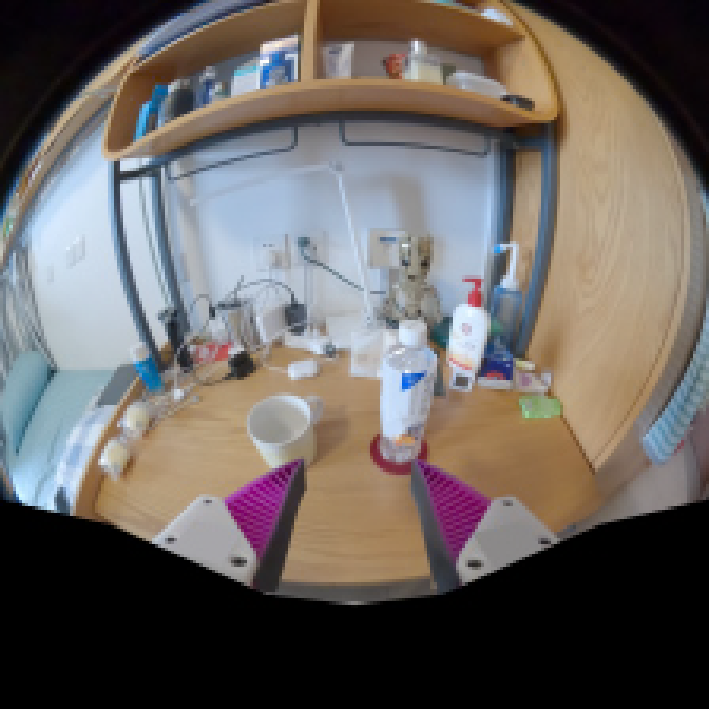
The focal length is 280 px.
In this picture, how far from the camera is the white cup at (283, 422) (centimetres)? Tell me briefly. Maybe 39.0 centimeters.
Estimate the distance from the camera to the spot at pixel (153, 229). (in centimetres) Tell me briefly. Close to 51.0 centimeters.
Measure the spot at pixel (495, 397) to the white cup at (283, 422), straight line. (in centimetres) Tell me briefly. Close to 37.8 centimeters.
